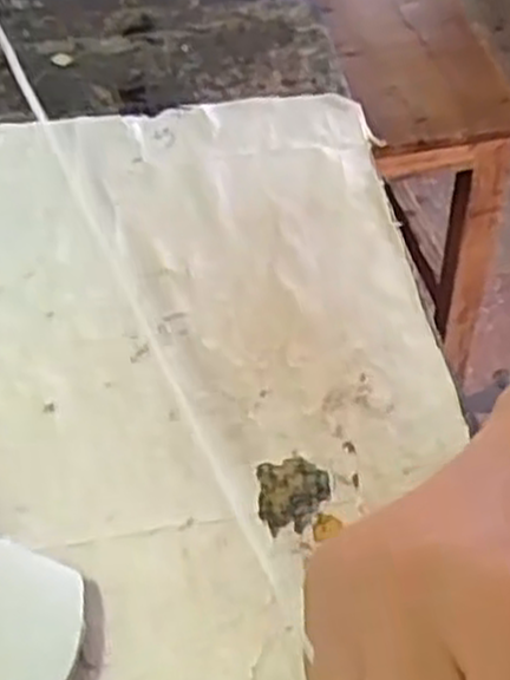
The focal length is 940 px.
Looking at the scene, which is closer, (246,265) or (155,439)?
(155,439)

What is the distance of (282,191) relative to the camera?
1.401 feet

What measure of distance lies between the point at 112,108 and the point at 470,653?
1.151 ft

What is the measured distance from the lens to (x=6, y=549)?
0.30 metres

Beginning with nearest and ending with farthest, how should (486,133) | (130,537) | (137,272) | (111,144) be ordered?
(130,537) < (137,272) < (111,144) < (486,133)

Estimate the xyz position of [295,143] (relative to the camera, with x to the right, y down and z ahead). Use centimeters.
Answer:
(2.0, -9.2, 44.7)

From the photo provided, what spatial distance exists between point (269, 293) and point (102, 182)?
0.312 feet

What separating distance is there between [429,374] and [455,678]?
0.594 feet

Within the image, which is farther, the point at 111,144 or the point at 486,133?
the point at 486,133

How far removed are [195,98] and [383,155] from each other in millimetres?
402

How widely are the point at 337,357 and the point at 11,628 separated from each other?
0.15m

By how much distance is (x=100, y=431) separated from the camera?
347 millimetres

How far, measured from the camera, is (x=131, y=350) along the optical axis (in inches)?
14.53

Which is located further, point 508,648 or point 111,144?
point 111,144

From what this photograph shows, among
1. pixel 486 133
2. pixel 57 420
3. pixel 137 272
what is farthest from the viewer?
pixel 486 133

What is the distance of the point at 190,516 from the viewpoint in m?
0.32

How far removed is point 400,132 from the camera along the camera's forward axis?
0.84 m

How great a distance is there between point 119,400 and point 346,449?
0.09 meters

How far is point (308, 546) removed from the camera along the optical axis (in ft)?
1.03

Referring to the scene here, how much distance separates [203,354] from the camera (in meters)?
0.37

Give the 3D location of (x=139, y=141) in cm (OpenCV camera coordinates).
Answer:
(-5.2, -9.2, 45.3)

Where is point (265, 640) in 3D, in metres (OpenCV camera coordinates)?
(0.004, 0.094, 0.293)

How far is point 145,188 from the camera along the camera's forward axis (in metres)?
0.43
